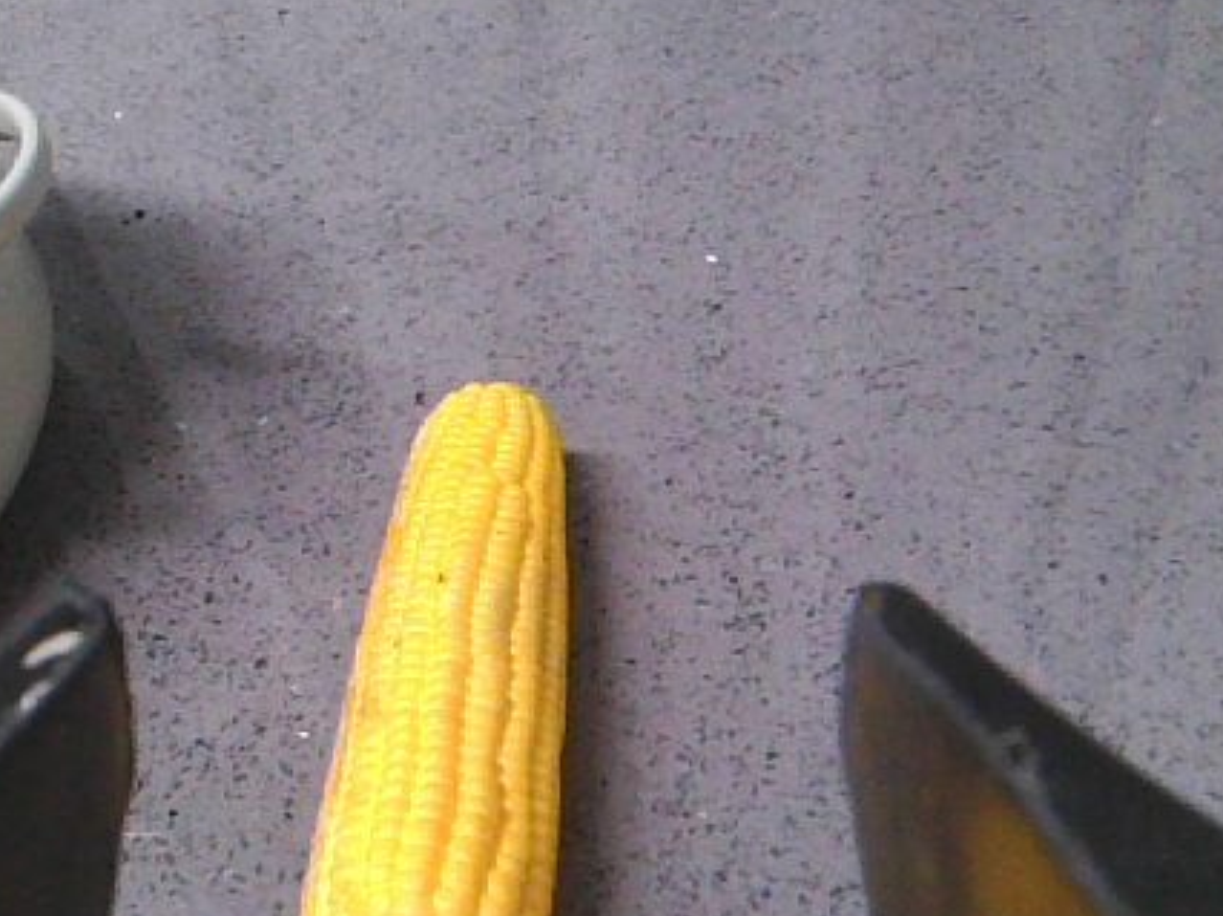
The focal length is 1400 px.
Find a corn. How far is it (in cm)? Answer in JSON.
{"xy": [432, 871], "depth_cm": 26.5}
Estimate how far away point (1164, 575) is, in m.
0.351
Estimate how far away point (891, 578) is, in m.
0.359
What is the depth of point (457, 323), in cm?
44.7
